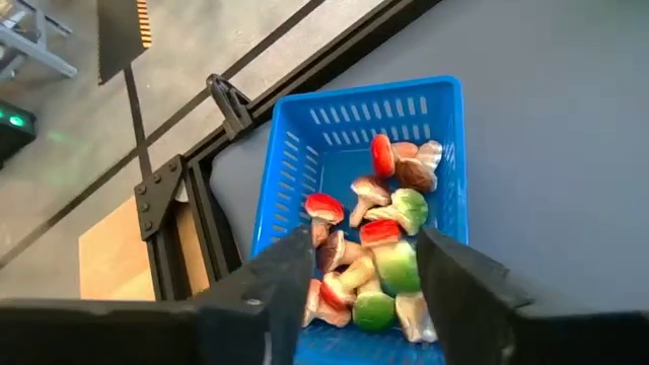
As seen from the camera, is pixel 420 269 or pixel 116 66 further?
pixel 116 66

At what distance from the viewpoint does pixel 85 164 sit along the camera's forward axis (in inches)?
80.68

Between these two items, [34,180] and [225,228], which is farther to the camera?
[34,180]

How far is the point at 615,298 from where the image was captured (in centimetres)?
16.4

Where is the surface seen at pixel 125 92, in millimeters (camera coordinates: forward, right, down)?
(2079, -1293, -594)

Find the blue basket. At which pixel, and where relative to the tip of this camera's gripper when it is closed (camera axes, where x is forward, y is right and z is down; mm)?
[345,105], offset (91, 1, -68)

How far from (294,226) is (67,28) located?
11.274ft

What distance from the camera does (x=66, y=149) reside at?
2217mm

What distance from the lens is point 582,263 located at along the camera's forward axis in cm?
17.3

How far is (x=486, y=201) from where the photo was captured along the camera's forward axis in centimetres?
20.2

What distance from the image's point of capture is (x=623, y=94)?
188mm

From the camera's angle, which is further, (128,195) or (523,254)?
(128,195)

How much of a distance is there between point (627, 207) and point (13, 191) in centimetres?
329.5

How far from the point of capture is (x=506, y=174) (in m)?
0.20

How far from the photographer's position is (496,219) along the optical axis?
197mm

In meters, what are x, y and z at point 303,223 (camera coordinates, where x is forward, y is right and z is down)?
(0.225, -0.016, 0.026)

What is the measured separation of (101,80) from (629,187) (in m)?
2.80
